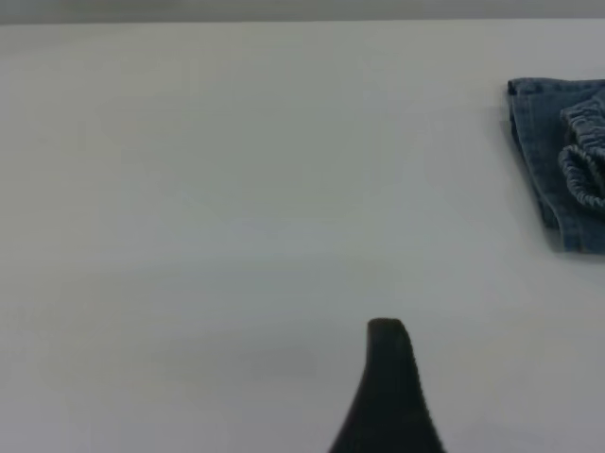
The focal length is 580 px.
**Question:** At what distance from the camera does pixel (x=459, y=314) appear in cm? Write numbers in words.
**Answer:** Forty-seven centimetres.

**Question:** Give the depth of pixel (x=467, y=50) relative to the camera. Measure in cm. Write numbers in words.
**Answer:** Sixty-eight centimetres.

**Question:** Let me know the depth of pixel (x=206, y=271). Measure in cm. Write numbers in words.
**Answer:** Forty-nine centimetres.

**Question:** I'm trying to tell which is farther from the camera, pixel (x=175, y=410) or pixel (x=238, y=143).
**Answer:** Pixel (x=238, y=143).

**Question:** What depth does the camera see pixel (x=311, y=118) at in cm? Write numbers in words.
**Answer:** Sixty-one centimetres.

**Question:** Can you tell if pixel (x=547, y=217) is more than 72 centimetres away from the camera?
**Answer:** No.

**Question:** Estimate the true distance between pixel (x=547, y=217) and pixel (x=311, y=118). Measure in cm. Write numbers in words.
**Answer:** Twenty-five centimetres.

